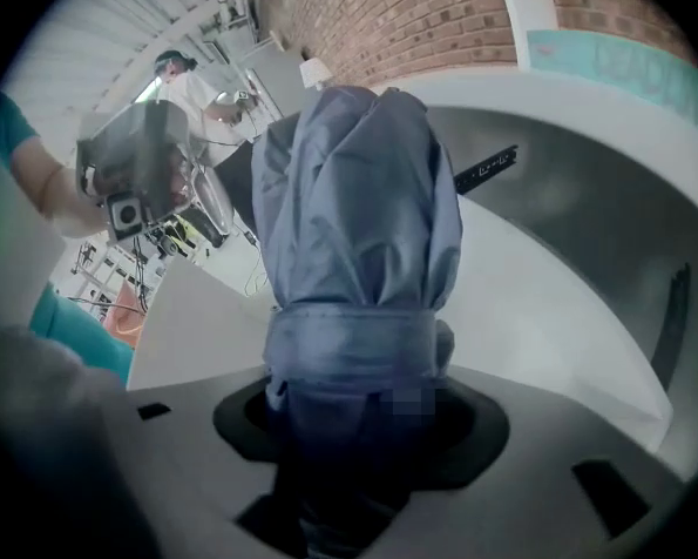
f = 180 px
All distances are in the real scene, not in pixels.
Measured point to point, point (452, 229) and point (435, 276) are 26 millimetres apart.
The distance between the lens and point (397, 268) is 77 millimetres.
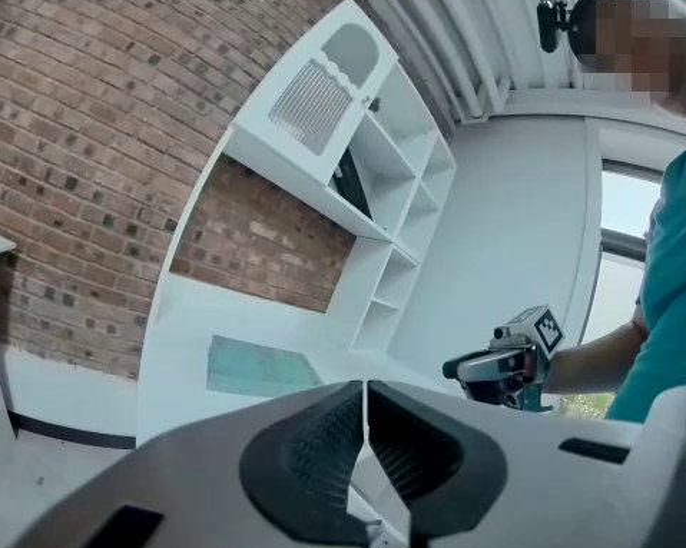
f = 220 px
Measured point to point, point (300, 258) and point (292, 109) are 601 millimetres apart.
The distance between the lens and point (536, 318) is 245 millimetres.
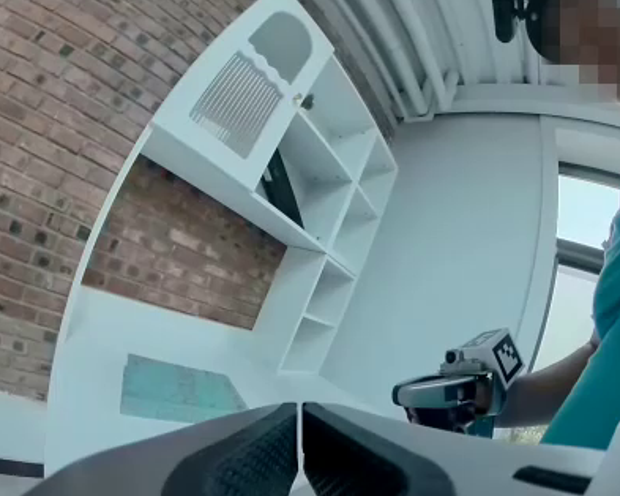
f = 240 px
Measured point to point, point (461, 288) and point (216, 392) are 1171 millimetres apart.
The distance between the lens and point (284, 171) is 821 millimetres.
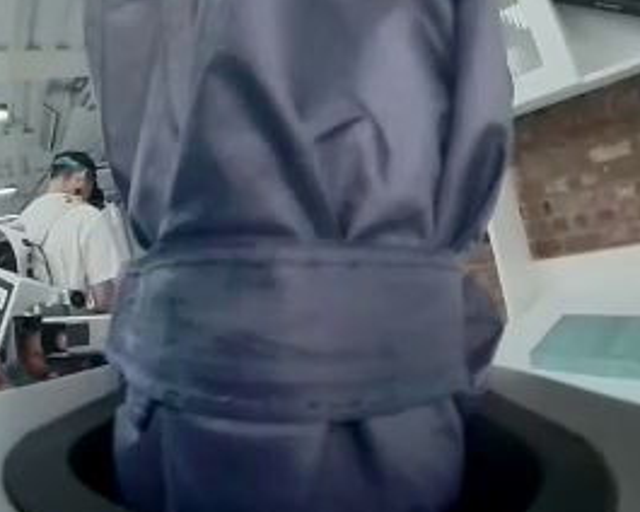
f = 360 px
Measured point to point, point (262, 428) and point (583, 44) are 1101 millimetres apart.
The distance between the lens and point (341, 192) is 73 millimetres.
